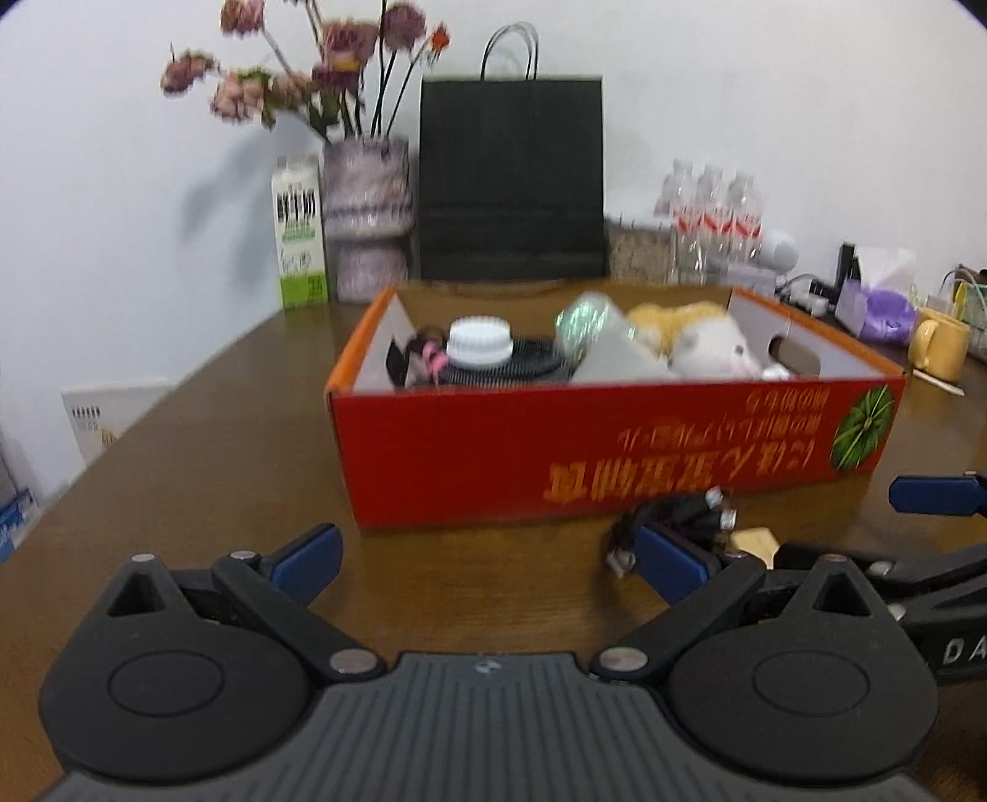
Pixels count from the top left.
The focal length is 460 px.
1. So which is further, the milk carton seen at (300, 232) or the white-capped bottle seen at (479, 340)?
The farther one is the milk carton.
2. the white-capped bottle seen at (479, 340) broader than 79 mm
no
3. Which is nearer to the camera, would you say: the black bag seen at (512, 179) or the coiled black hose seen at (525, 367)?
Should be the coiled black hose.
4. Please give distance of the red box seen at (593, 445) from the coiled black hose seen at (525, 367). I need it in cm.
Around 10.0 cm, point to point.
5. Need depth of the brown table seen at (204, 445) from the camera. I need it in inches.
Its depth is about 11.3 in.
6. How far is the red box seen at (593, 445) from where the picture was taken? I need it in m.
Depth: 0.193 m.
